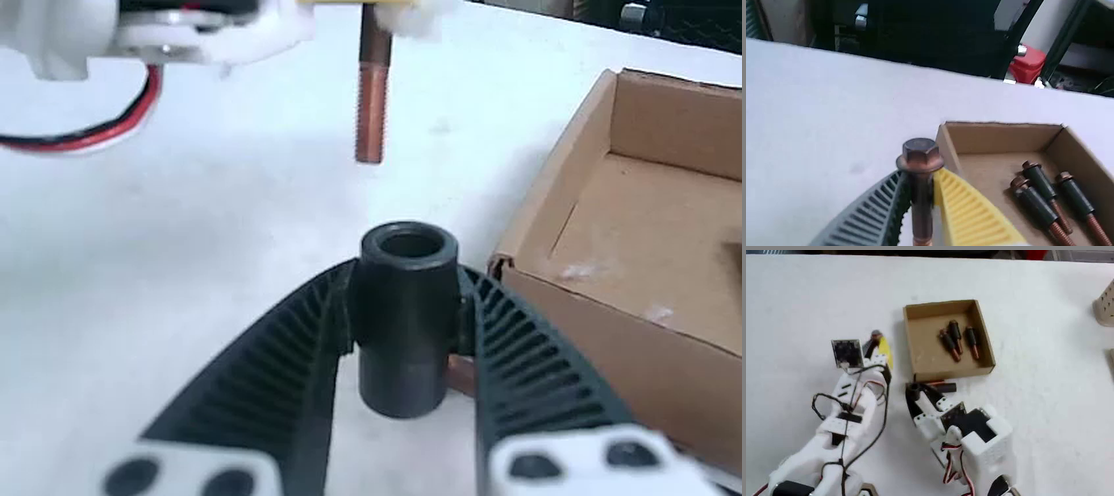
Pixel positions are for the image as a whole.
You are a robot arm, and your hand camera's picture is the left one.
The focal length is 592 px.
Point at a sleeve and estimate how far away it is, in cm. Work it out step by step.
Pixel: (406, 332)
Edge pixels: (405, 222), (405, 419)
Size in the image = 419 - 222 = 197 px
Physical size: about 4.0 cm
Depth = focal length * physical size / size in the image = 592 * 4.0 / 197 = 12.0 cm
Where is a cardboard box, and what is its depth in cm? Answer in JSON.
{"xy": [570, 307], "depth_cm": 14.6}
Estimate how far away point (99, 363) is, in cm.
17.8
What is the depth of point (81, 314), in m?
0.194
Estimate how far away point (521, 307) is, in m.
0.111
